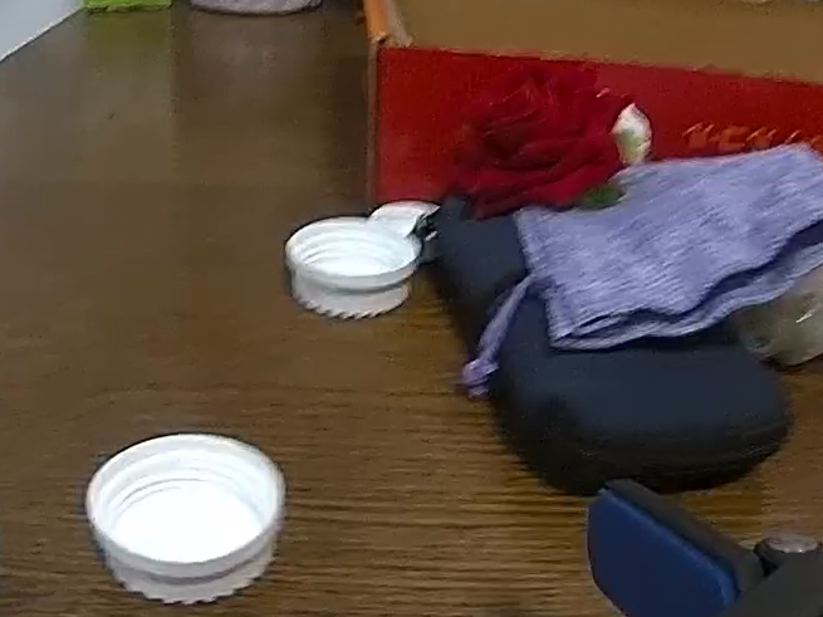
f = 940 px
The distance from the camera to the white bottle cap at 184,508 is 19.0 cm.
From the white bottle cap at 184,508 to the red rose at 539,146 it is 15.6 cm.
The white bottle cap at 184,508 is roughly 4.0 cm across.
